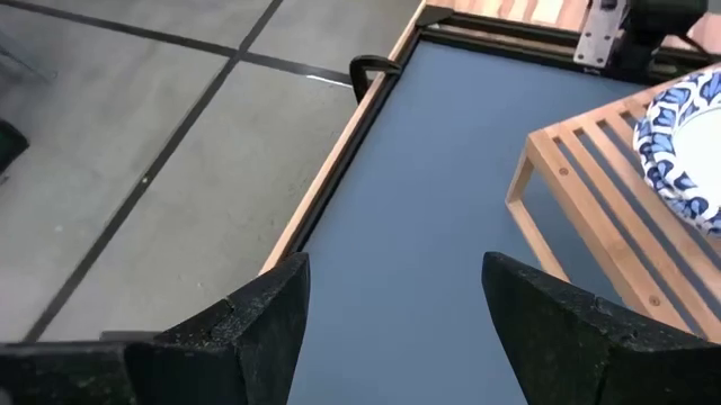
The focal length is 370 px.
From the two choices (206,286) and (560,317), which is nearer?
(560,317)

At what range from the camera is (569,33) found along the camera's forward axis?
2.163ft

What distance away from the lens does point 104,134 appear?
2110mm

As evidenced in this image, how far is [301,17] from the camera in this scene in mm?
2264

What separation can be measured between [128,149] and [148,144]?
120 mm

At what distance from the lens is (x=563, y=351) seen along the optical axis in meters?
0.071

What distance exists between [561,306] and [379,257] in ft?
1.597

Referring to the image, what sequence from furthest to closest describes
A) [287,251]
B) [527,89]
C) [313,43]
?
[313,43] > [527,89] > [287,251]

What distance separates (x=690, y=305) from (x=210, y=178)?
72.31 inches

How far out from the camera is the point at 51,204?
1.928 m

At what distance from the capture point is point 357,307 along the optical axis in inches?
20.73

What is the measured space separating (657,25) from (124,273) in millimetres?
1967

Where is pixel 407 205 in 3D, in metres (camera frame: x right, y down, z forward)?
(0.069, -0.002, 0.584)

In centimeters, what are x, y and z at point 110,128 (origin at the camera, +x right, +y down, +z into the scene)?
(-148.8, -45.9, 212.6)

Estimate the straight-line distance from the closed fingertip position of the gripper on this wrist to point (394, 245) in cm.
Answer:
45.2

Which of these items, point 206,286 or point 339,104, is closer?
point 206,286

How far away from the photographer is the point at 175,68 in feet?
7.459

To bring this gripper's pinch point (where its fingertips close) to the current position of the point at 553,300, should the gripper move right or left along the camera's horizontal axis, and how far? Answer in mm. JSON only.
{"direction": "right", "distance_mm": 29}

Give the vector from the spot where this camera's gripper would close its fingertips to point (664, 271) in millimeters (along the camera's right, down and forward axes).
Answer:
(254, 38, 208)

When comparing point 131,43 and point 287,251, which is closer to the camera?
point 287,251

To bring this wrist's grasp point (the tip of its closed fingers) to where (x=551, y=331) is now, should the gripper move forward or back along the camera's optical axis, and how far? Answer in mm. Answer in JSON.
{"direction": "back", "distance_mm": 35}

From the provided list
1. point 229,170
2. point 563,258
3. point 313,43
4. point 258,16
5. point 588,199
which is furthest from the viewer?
point 258,16

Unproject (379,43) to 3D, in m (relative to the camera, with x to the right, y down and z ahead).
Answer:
(0.085, -0.909, 2.022)

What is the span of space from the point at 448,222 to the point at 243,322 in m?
0.517

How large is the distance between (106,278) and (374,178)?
5.334 ft

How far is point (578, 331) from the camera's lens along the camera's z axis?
0.066 m

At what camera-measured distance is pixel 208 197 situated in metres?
1.752
